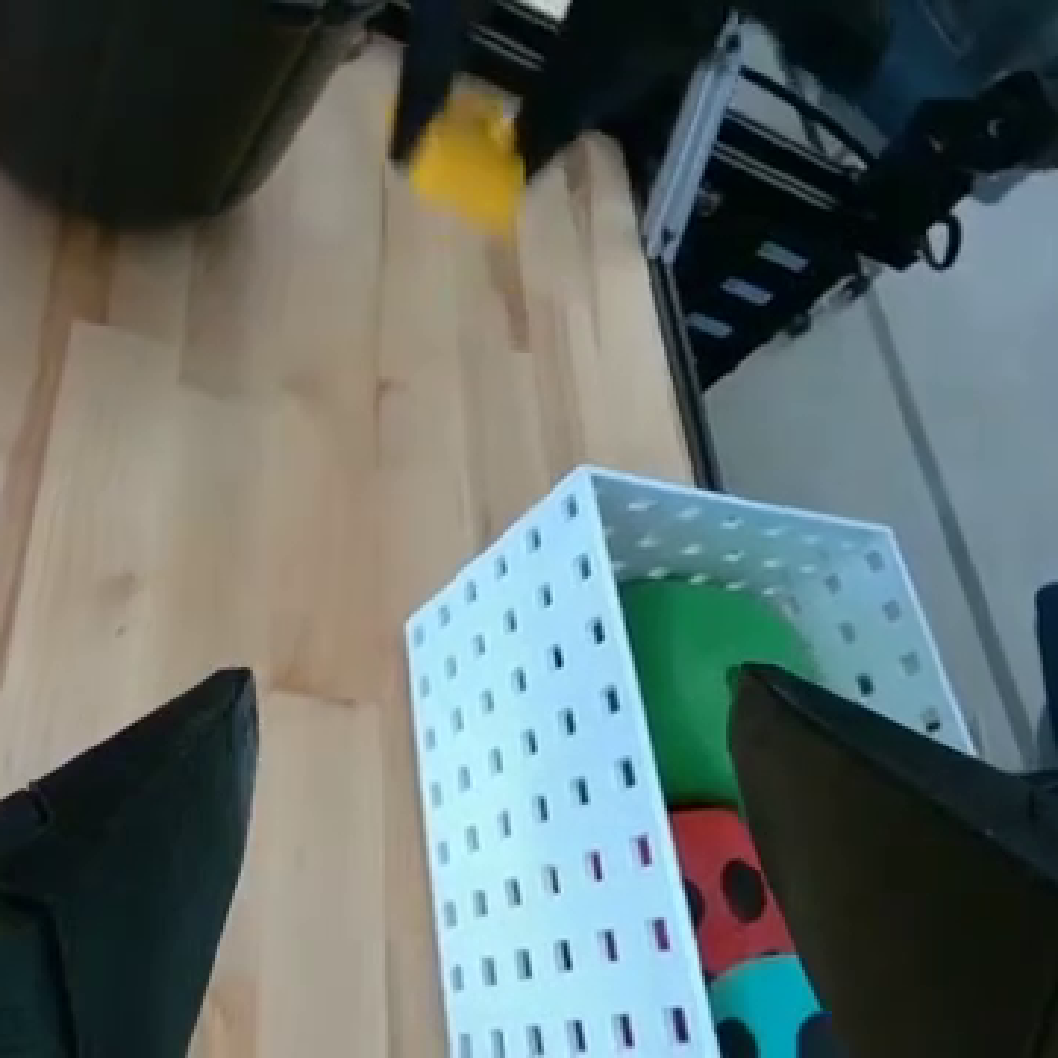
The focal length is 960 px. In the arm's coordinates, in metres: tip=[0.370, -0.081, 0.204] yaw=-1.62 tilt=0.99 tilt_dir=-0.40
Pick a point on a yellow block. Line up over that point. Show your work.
Yellow block: at (462, 166)
Where the gripper would land: (111, 957)
Error right in the image ≈ 0.039 m
Error up in the image ≈ 0.199 m
Image right, in the arm's axes = (cos(yaw), sin(yaw)) = (cos(-1.62), sin(-1.62)) = (-0.049, -0.999)
Image up, in the arm's axes = (-sin(yaw), cos(yaw)) = (0.999, -0.049)
Move = error right × image right + error up × image up = 0.039 × (-0.049, -0.999) + 0.199 × (0.999, -0.049) = (0.197, -0.049) m
Goal = tip + move = (0.370, -0.081) + (0.197, -0.049) = (0.567, -0.130) m
Distance to move = √(0.197² + (-0.049)²) = 0.203 m
Lined up to begin with (within 0.02 m)? 0.203 ≥ 0.02, so no
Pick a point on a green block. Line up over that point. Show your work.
Green block: at (706, 630)
Where the gripper would land: (111, 957)
Error right in the image ≈ 0.169 m
Error up in the image ≈ 0.104 m
Image right, in the arm's axes = (cos(yaw), sin(yaw)) = (cos(-1.62), sin(-1.62)) = (-0.049, -0.999)
Image up, in the arm's axes = (-sin(yaw), cos(yaw)) = (0.999, -0.049)
Move = error right × image right + error up × image up = 0.169 × (-0.049, -0.999) + 0.104 × (0.999, -0.049) = (0.096, -0.174) m
Goal = tip + move = (0.370, -0.081) + (0.096, -0.174) = (0.466, -0.255) m
Distance to move = √(0.096² + (-0.174)²) = 0.199 m
Lined up to begin with (within 0.02 m)? 0.199 ≥ 0.02, so no
